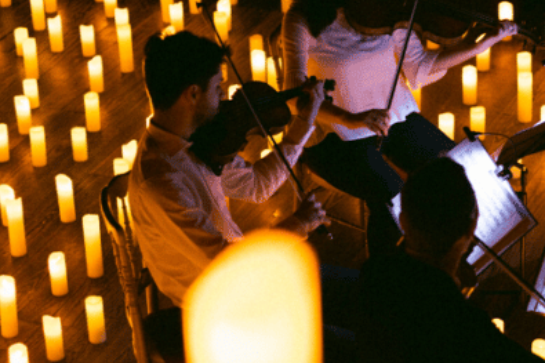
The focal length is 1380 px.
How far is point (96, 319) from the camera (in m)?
4.070
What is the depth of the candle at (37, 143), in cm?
488.3
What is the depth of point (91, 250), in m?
4.328
